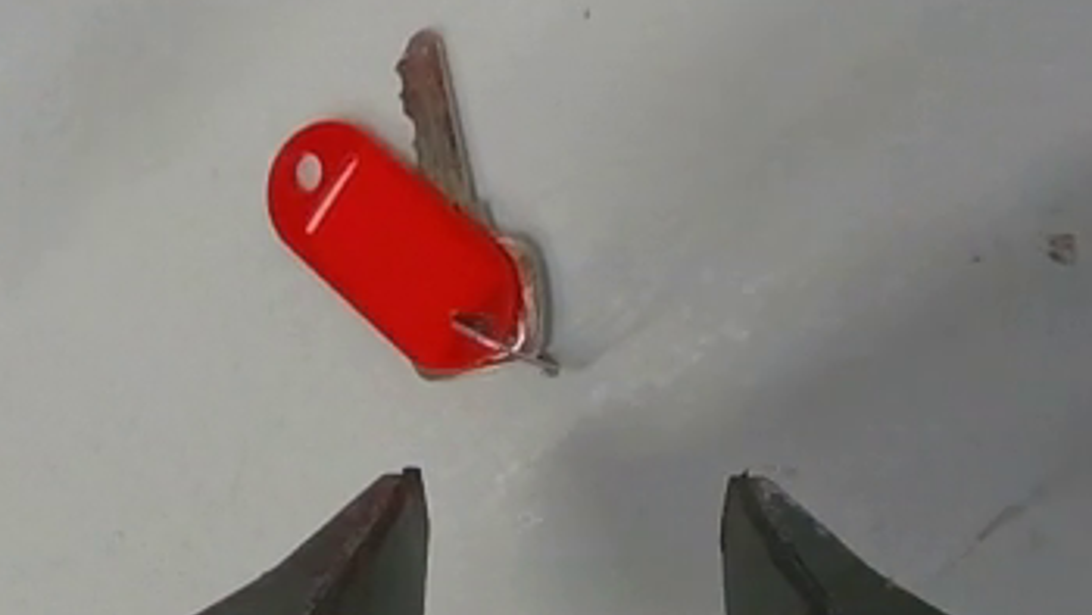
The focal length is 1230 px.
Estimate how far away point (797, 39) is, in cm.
17.1
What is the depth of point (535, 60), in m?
0.18
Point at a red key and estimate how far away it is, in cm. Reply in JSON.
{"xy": [357, 213], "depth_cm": 18.6}
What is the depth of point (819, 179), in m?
0.17
